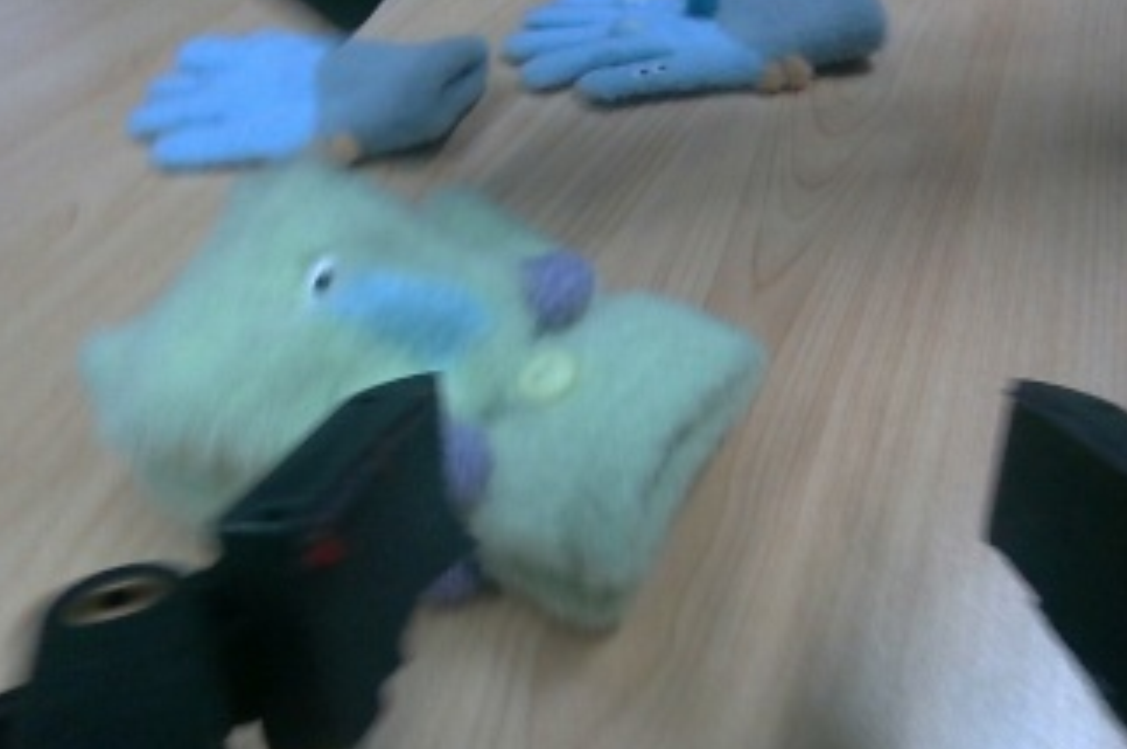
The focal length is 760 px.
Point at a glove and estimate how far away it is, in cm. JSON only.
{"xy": [267, 92], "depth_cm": 26.6}
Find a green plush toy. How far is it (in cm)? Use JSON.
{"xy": [348, 288], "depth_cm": 13.4}
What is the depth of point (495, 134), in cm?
25.5
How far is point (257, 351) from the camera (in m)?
0.13
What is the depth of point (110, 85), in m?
0.30
